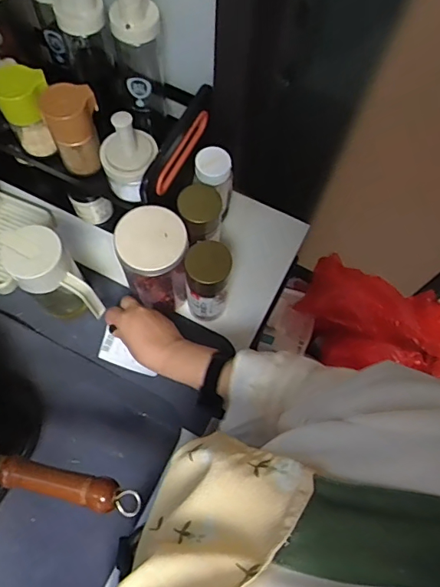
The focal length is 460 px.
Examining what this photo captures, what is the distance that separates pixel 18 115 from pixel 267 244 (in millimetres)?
432

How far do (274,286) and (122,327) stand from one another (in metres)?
0.32

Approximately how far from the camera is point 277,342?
92.6 centimetres

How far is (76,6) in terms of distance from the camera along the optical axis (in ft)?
1.81

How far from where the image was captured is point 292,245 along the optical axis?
798 mm

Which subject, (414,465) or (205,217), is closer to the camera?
(414,465)

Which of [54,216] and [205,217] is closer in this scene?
[205,217]

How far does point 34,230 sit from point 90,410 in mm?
283

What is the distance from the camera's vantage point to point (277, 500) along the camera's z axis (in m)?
0.29

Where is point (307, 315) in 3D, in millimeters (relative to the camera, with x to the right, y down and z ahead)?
(184, 46, 962)

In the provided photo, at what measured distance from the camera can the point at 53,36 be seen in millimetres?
643

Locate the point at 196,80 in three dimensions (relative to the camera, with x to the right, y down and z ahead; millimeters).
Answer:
(-34, -306, 660)

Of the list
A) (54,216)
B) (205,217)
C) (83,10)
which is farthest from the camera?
(54,216)

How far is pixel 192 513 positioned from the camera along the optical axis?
33.9 cm

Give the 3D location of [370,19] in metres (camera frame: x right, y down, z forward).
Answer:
(0.273, -0.496, 0.833)

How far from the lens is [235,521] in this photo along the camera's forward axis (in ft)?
1.01

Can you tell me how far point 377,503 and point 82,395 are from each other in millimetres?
551

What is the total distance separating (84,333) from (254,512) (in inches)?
20.31

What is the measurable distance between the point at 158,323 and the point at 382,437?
40.1 cm

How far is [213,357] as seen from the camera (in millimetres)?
563

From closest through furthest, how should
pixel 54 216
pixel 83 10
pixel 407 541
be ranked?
pixel 407 541 < pixel 83 10 < pixel 54 216

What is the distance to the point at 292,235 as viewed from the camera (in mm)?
792

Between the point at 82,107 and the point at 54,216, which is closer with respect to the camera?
the point at 82,107
